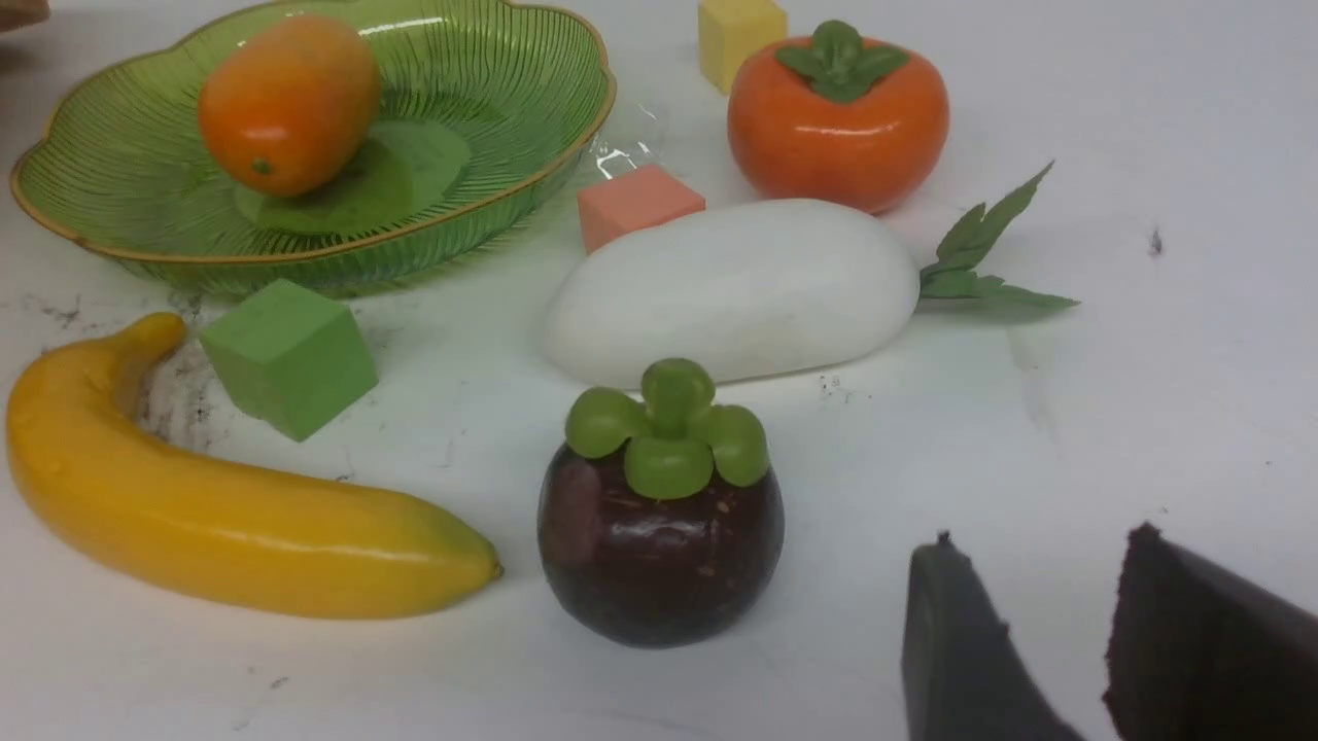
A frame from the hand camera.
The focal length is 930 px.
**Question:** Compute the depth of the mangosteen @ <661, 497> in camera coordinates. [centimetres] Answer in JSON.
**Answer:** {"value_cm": 21.9}

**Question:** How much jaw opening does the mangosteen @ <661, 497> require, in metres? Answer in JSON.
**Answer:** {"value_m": 0.061}

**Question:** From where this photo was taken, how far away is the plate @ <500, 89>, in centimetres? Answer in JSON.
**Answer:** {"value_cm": 47.2}

